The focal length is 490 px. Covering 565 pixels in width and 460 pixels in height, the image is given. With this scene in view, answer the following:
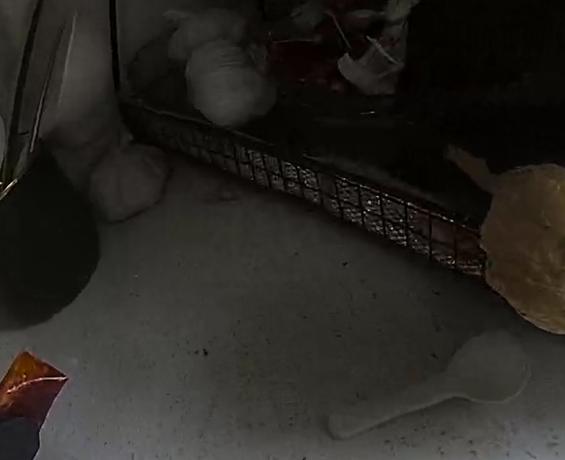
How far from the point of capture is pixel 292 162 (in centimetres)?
23.9

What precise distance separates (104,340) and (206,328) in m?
0.06

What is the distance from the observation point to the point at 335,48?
240 millimetres

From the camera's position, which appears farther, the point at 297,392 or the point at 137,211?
the point at 137,211

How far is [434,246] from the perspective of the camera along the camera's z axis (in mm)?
209

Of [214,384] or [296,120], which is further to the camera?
[296,120]

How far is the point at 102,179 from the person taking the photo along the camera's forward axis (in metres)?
0.30

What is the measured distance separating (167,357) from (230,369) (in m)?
0.04

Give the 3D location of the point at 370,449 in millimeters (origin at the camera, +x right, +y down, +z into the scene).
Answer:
(33, 83, 168)

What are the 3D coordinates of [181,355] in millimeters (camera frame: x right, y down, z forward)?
(-50, 59, 226)

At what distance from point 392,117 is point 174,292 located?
144mm

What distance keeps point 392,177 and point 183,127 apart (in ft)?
0.49

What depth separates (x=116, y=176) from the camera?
0.31m

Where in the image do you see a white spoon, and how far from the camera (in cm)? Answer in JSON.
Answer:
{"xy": [442, 386], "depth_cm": 17.7}

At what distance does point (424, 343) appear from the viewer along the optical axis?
0.641ft

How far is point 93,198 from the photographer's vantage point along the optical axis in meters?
0.30

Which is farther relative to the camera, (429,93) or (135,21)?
(135,21)

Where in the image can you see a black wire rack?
(369, 197)

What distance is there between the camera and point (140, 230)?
0.31m
